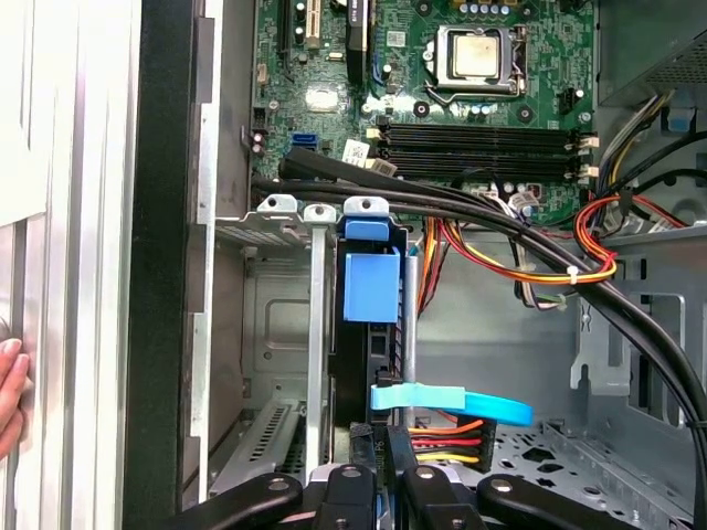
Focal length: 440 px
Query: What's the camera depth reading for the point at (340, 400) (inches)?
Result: Estimated at 7.0 inches.
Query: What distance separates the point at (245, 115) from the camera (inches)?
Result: About 11.6 inches from the camera.
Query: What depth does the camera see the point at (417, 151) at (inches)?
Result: Around 12.0 inches.
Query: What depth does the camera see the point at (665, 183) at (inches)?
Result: The camera is 12.7 inches from the point at (665, 183).
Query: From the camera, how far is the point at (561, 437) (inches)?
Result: Roughly 11.5 inches from the viewpoint.
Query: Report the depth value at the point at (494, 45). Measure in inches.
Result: 12.2 inches, roughly.
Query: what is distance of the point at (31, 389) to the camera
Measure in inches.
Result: It's 12.6 inches away.
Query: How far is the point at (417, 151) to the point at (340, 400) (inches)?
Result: I get 7.6 inches.
